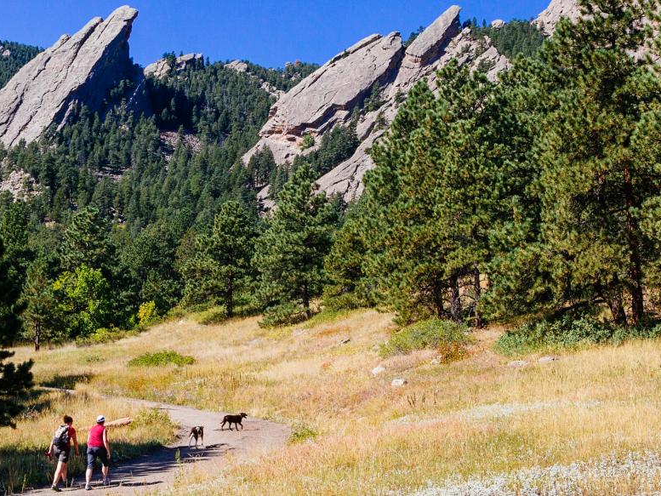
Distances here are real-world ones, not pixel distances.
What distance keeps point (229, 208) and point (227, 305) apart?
31.1 ft

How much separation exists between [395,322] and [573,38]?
54.8 feet

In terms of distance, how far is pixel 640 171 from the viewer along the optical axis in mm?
20065

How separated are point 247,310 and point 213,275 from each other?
237 inches

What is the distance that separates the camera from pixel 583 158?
20475 millimetres

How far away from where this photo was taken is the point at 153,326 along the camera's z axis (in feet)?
200

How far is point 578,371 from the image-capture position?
17.2 metres

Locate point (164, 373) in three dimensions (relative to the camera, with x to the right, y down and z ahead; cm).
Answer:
(-975, 739, 3374)

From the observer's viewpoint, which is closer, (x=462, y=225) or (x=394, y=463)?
(x=394, y=463)

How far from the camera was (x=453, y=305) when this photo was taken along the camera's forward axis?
28.9 meters

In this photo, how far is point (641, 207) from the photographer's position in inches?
806

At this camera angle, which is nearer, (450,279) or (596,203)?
(596,203)

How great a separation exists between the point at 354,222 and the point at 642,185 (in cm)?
2213

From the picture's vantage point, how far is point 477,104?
89.9 feet

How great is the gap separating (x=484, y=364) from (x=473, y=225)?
6.48m

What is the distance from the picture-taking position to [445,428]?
1281 centimetres

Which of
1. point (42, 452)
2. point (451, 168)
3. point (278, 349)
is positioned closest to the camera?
point (42, 452)

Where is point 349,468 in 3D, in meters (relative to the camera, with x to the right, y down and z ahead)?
(0.33, 3.99, 10.50)

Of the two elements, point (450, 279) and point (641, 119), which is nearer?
point (641, 119)

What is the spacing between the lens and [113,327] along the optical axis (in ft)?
191

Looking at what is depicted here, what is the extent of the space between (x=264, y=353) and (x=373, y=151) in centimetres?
1538

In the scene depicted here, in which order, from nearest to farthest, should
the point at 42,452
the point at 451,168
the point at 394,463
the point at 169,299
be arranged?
1. the point at 394,463
2. the point at 42,452
3. the point at 451,168
4. the point at 169,299

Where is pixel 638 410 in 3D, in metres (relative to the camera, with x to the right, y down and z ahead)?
(6.13, 3.24, 11.69)
